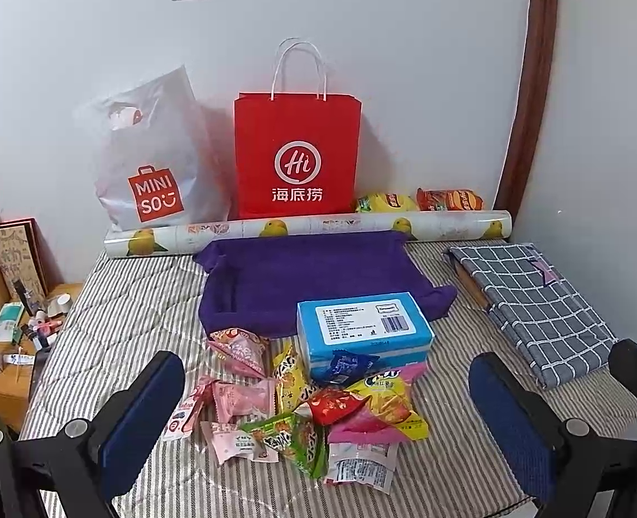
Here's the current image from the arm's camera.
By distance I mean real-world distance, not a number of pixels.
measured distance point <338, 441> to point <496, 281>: 39.0 centimetres
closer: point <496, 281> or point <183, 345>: point <183, 345>
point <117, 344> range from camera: 42.0 centimetres
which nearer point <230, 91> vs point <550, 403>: point <550, 403>
